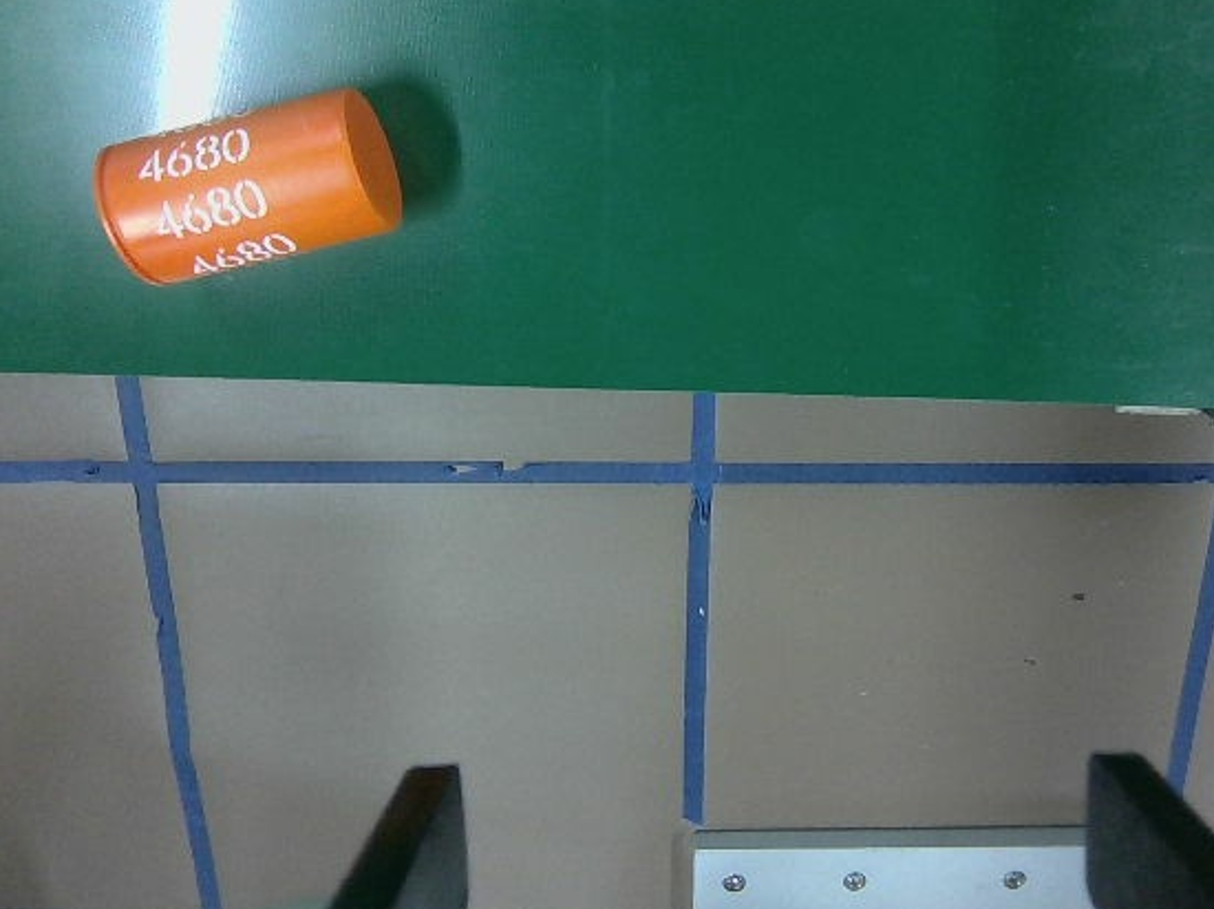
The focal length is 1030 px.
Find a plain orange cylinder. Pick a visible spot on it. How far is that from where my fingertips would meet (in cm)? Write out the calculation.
Where the fingertips would meet: at (768, 782), depth ≈ 16.0 cm
Plain orange cylinder: at (263, 186), depth ≈ 31.2 cm
Ahead = object depth - fingertip depth = 31.2 - 16.0 = 15.2 cm
Right of the fingertips ≈ -14.2 cm
Down from the fingertips ≈ -12.7 cm
Straight-line distance = √(ahead² + right² + down²) = √(15.2² + (-14.2)² + (-12.7)²) = 24.4 cm
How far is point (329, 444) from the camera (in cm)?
44.6
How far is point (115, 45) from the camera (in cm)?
33.4
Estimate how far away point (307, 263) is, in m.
0.353
